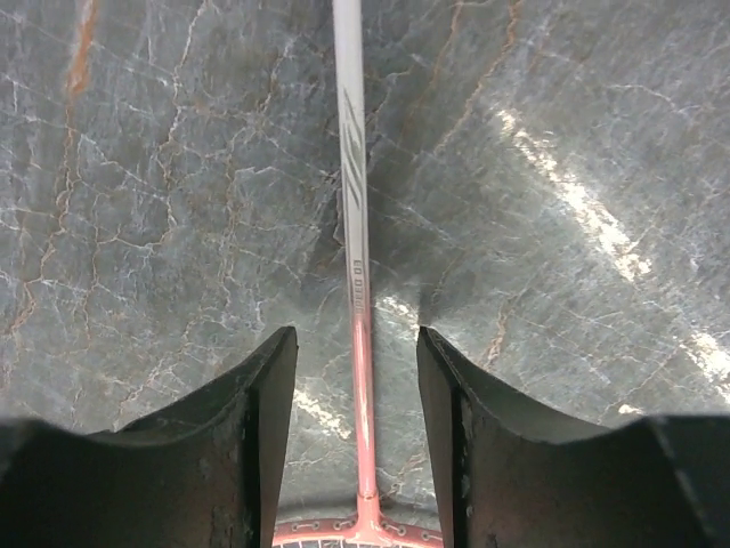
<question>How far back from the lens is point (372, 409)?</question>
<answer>17.8 centimeters</answer>
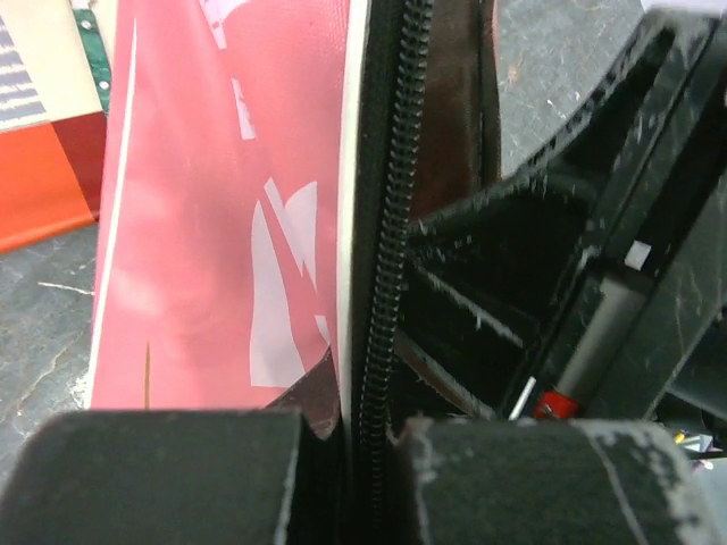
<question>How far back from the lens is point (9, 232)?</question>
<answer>29.4 centimeters</answer>
